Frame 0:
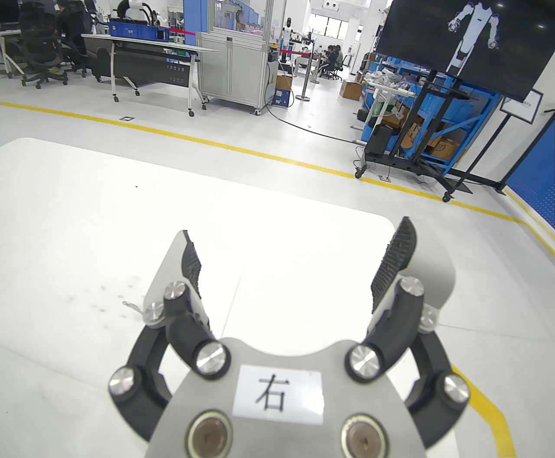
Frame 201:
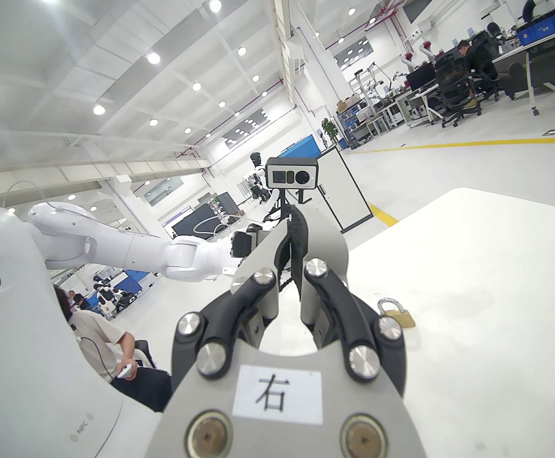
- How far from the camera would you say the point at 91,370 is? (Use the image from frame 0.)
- I'd say 0.21 m.
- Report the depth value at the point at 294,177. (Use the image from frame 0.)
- 2.04 m from the camera.
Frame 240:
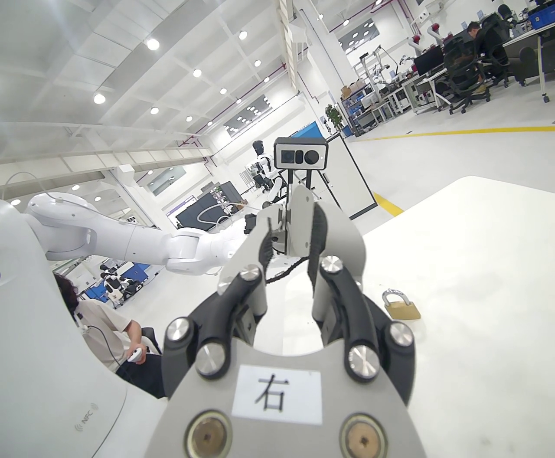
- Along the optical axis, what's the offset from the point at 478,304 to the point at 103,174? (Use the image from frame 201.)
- 4.52 m.
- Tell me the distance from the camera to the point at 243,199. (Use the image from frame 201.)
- About 7.15 m from the camera.
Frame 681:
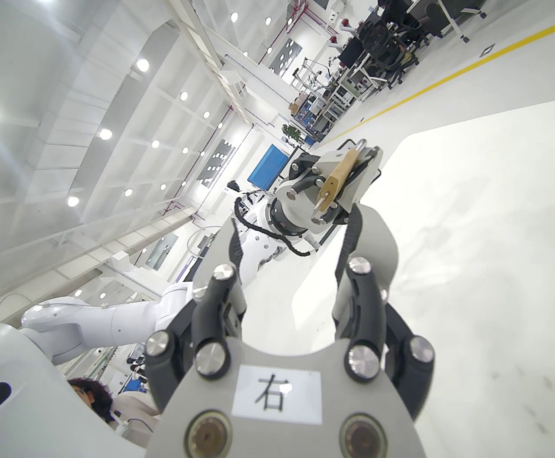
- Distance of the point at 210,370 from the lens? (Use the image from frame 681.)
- Roughly 0.07 m.
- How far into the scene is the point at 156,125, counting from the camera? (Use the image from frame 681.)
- 4.97 m, roughly.
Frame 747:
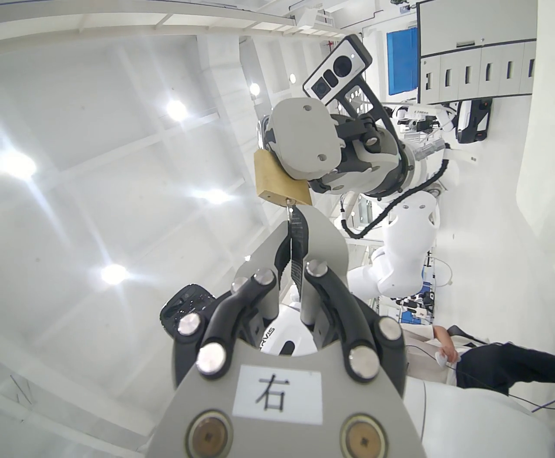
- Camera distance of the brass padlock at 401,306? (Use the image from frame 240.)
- The depth is 0.32 m.
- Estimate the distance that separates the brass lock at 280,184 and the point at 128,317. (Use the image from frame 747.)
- Roughly 3.30 m in a straight line.
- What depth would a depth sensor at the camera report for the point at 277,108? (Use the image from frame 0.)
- Depth: 3.63 m.
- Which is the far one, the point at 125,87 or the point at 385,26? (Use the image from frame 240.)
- The point at 385,26.
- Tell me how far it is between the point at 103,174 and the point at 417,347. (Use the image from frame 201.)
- I get 6.64 m.
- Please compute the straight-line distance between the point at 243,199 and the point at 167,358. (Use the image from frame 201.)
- About 5.41 m.
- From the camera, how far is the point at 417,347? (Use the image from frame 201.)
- Maybe 0.29 m.
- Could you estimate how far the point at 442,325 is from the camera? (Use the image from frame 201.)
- The point at 442,325 sits about 0.29 m away.
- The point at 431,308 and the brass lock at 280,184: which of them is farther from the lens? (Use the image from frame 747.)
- Looks like the point at 431,308.
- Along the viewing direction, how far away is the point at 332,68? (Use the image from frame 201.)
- It's about 5.61 m away.
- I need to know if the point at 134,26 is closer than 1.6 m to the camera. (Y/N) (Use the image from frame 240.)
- N
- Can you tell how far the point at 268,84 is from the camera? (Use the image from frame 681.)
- Around 6.04 m.
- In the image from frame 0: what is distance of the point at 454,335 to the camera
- Somewhere near 1.07 m.
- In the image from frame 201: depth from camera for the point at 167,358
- Looks like 2.25 m.
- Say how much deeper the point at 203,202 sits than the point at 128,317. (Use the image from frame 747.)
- The point at 203,202 is 0.79 m farther back.
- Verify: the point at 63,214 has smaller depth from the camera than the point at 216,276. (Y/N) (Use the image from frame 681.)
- N
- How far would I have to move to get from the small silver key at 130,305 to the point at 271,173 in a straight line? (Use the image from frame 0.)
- Approximately 1.86 m.
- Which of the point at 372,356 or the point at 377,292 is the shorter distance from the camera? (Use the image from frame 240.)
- The closer one is the point at 372,356.
